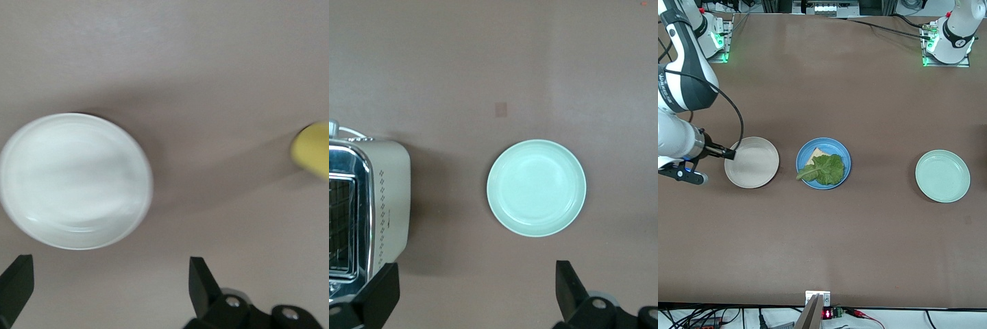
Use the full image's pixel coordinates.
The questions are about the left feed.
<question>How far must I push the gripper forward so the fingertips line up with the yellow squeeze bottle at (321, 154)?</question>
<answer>Roughly 15.5 centimeters ahead of the tips.</answer>
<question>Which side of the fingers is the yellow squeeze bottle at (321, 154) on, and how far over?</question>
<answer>My estimate is 24.0 centimeters to the right.</answer>
